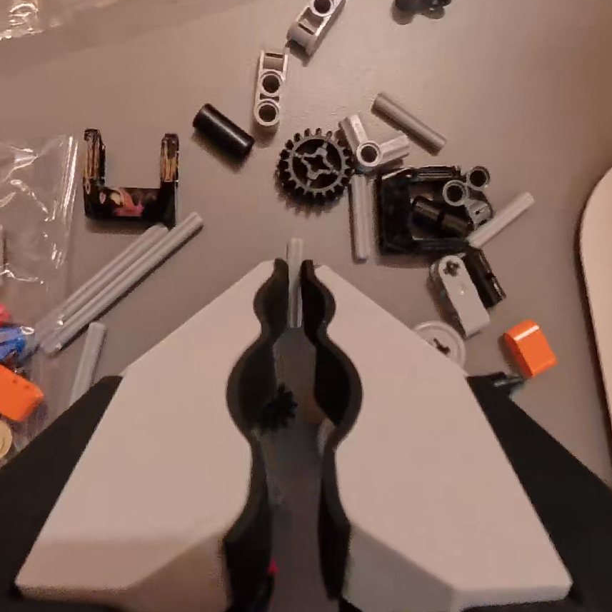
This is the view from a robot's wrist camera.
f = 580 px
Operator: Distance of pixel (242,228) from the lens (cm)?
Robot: I'd say 16 cm.
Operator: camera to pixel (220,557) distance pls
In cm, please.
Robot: The camera is 7 cm from pixel (220,557).
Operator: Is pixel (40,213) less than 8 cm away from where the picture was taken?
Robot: No
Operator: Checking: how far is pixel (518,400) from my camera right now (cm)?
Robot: Roughly 17 cm.
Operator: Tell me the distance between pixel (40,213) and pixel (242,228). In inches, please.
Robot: Around 2 in.
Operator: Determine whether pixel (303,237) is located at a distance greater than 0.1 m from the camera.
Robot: Yes
